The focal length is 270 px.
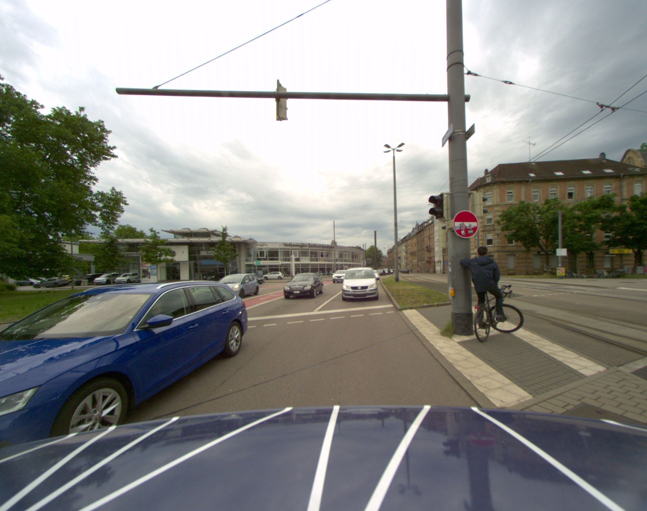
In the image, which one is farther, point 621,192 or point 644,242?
point 621,192

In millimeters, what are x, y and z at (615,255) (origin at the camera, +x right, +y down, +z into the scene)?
(45674, -75, 39558)

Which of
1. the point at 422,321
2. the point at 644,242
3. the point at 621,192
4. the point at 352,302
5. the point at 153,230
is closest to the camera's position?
the point at 422,321

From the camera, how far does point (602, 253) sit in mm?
40074

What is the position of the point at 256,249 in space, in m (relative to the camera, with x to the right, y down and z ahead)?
(-12.77, -0.99, 53.04)

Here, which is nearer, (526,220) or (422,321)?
(422,321)

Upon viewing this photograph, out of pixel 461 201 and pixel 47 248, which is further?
pixel 461 201

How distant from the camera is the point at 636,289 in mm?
16524

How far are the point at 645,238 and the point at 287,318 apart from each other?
47.8m

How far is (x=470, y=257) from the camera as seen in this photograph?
50695 mm

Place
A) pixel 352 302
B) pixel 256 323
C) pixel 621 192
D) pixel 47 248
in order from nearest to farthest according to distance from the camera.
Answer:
pixel 256 323, pixel 352 302, pixel 47 248, pixel 621 192

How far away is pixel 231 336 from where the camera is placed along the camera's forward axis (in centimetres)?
499

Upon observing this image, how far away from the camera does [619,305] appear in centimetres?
985

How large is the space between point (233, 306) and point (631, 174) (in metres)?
61.5

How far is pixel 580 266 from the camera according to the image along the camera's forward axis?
40.4m

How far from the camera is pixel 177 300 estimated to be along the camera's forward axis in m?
3.92

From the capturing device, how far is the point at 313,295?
48.2 ft

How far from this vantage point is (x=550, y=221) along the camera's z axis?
31807 millimetres

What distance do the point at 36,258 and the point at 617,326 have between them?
3764 centimetres

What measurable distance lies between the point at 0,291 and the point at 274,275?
31.9 m

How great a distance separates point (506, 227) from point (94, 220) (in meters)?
48.2

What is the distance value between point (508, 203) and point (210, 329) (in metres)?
50.6

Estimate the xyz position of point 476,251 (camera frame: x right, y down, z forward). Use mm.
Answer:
(27359, -610, 46618)
